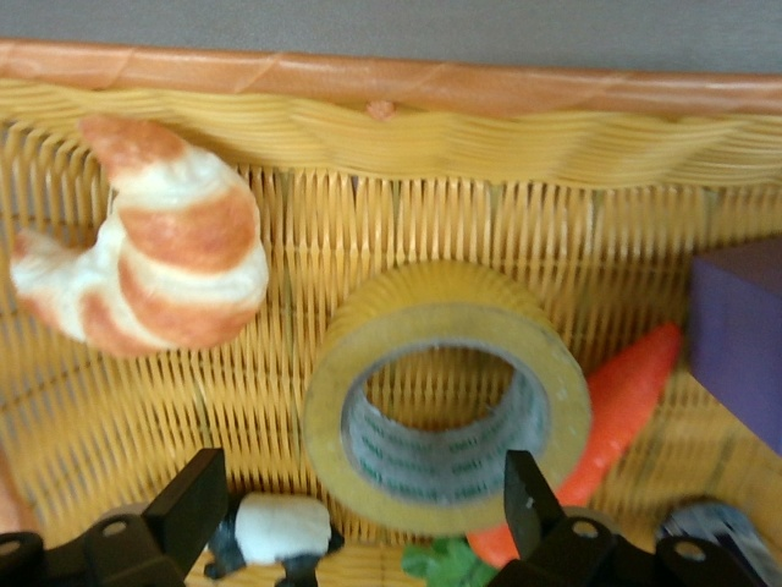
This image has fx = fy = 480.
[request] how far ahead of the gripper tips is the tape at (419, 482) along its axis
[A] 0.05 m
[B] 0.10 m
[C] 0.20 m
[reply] [A] 0.05 m
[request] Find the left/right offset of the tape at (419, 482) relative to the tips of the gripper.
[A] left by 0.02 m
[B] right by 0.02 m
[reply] [B] right by 0.02 m
